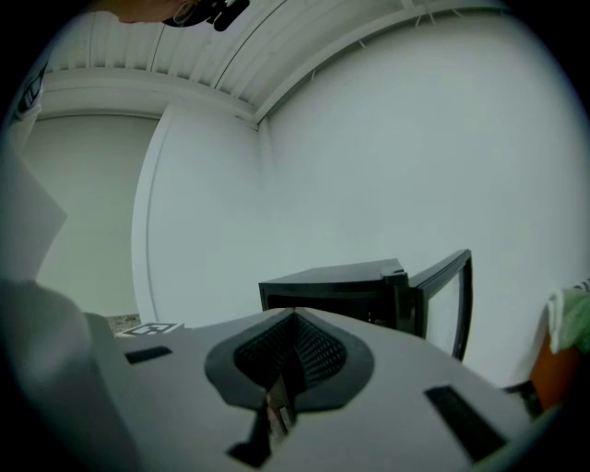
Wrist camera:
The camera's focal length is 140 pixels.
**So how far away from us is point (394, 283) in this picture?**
16.5 cm.

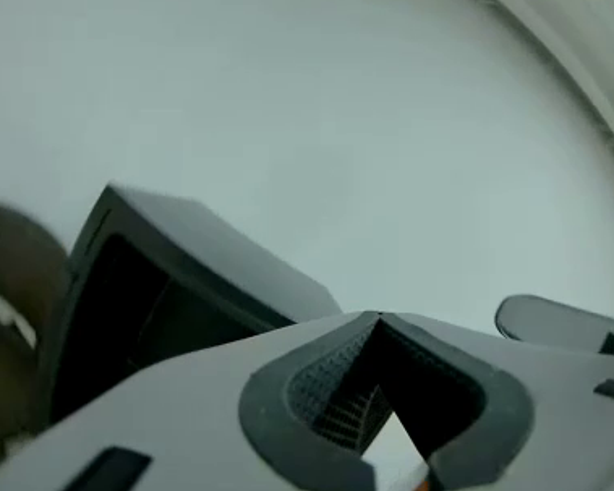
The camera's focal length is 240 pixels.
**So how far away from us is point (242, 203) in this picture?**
79.1 cm.

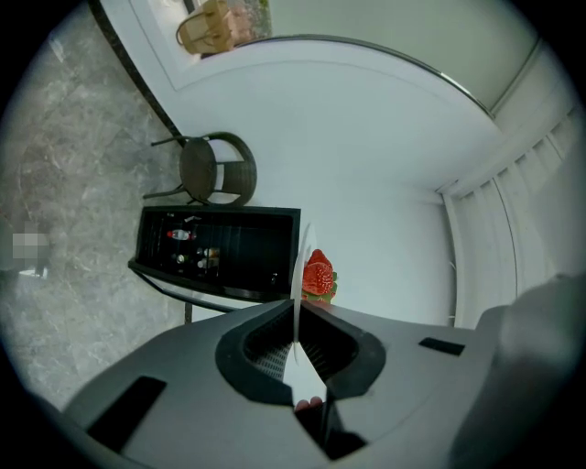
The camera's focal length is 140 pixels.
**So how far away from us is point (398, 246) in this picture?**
106.7 cm.

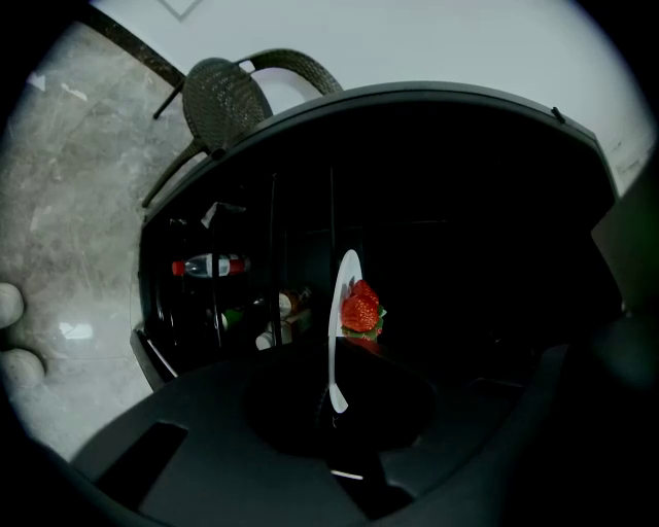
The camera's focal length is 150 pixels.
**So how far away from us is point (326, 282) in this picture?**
38.6 cm.

